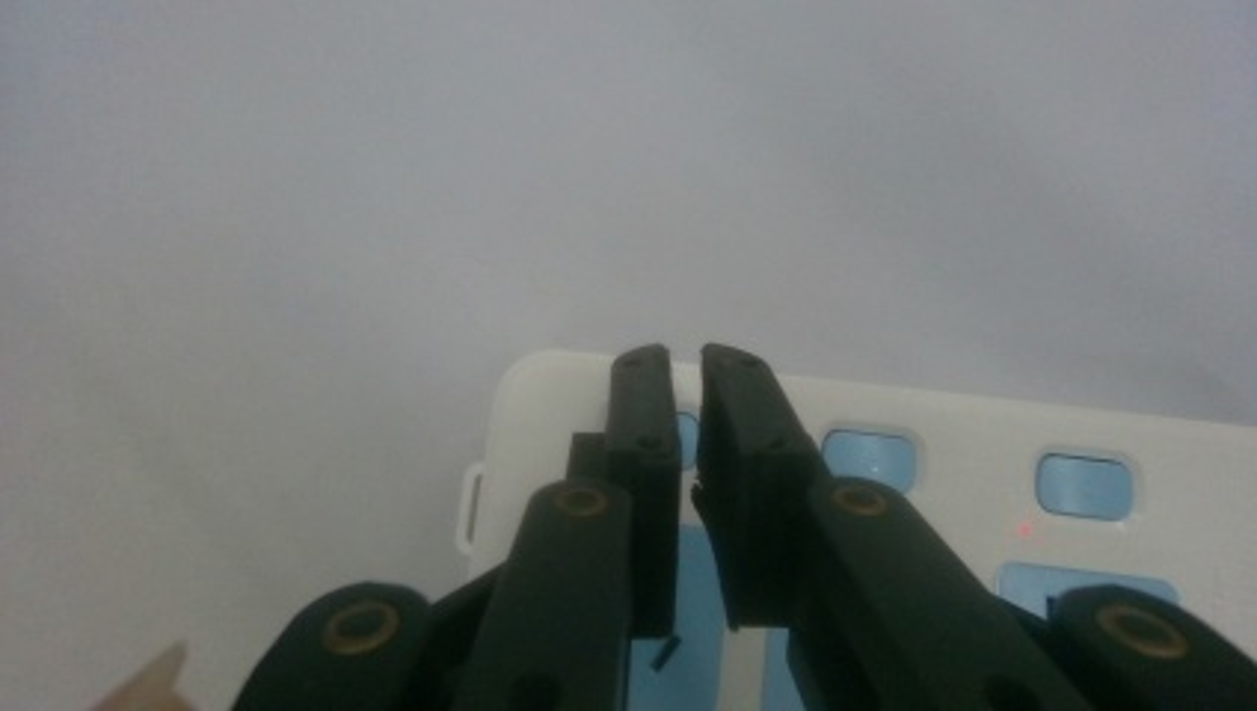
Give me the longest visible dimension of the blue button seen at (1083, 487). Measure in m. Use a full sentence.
The maximum extent of the blue button seen at (1083, 487) is roughly 0.018 metres.

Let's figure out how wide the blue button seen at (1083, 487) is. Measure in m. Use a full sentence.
For the blue button seen at (1083, 487), the width is 0.011 metres.

